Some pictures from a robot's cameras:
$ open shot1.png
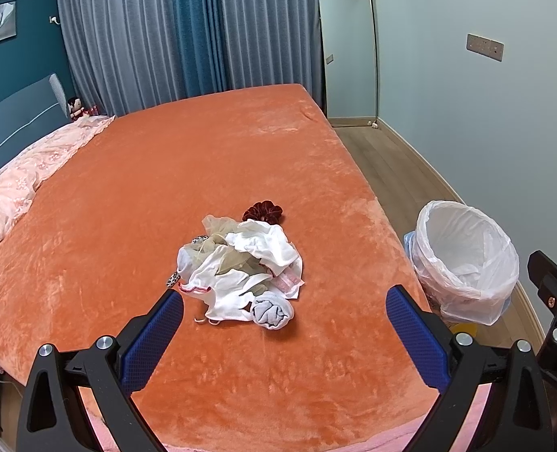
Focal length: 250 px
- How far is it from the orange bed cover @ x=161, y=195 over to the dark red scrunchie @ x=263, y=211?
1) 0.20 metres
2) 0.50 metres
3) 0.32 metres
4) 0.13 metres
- 3
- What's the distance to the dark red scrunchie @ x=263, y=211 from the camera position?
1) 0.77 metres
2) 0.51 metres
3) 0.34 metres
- 2
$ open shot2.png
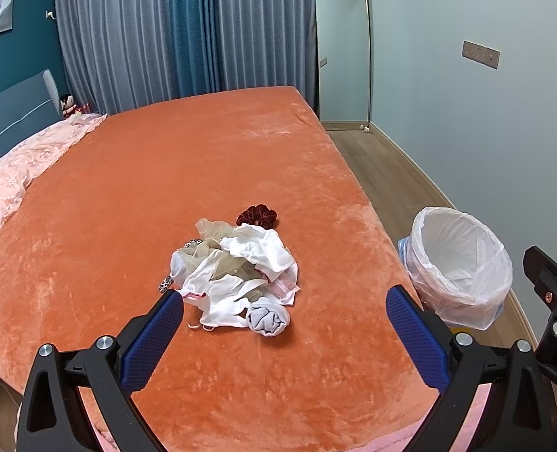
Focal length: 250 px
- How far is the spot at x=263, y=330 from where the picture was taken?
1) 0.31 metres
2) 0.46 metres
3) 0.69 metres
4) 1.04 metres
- 1
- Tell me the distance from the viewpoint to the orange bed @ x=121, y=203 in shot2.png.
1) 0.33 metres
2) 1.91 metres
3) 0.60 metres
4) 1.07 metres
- 3
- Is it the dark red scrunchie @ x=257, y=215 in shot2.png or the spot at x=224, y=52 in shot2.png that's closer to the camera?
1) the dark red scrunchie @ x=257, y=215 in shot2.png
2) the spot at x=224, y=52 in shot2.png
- 1
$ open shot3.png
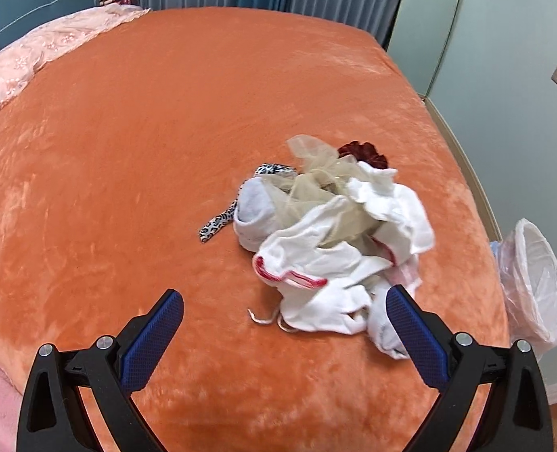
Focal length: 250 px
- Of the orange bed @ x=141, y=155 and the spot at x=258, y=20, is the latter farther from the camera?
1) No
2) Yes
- 2
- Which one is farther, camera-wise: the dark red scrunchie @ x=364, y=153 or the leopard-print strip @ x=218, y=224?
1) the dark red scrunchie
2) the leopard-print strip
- 1
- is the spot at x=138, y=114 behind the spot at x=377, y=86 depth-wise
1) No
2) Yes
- 1
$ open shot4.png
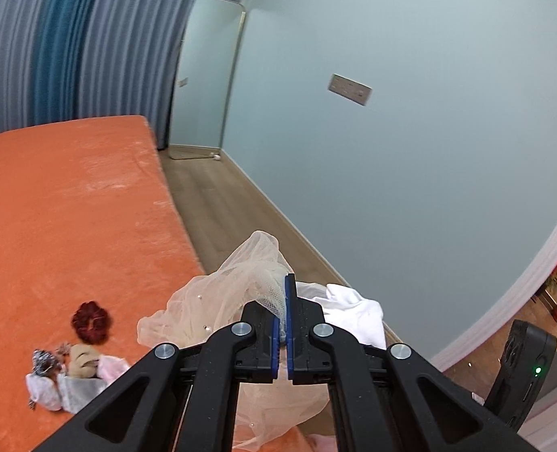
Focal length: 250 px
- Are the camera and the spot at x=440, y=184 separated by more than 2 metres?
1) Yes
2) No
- 2
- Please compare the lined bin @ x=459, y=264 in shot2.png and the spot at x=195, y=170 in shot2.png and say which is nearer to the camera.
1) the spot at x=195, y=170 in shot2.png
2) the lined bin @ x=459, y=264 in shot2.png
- 2
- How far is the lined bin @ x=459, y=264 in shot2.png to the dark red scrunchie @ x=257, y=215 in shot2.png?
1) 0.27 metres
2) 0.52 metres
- 2
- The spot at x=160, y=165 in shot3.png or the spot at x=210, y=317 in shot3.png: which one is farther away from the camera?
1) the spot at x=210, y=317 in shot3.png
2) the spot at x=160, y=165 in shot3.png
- 2
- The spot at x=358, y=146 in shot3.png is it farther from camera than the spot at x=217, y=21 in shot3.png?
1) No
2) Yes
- 1
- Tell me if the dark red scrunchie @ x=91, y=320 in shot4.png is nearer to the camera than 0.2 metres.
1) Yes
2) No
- 2
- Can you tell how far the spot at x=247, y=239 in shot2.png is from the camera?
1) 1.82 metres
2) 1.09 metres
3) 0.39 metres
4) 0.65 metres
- 3
